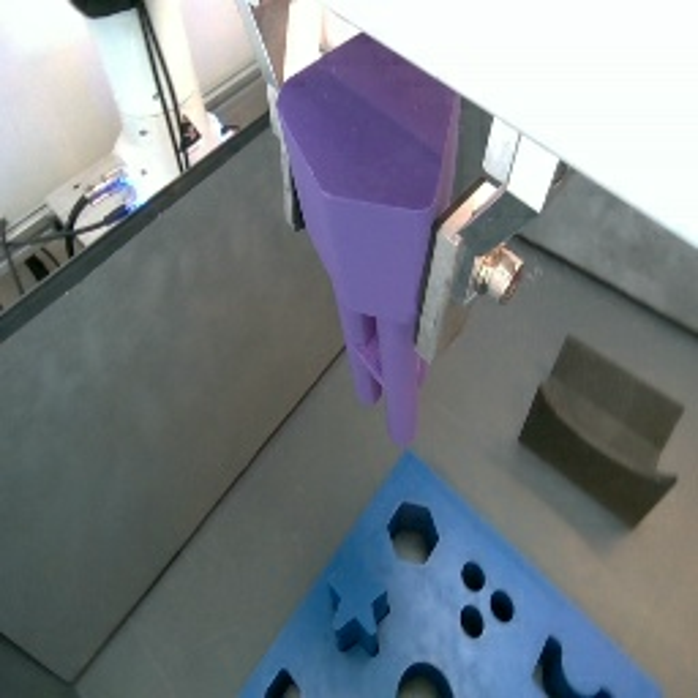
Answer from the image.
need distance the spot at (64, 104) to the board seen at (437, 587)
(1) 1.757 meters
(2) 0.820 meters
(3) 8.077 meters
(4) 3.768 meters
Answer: 2
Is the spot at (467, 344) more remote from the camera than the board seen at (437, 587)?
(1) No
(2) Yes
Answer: 2
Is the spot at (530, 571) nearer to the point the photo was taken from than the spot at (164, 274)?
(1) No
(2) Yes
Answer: 2
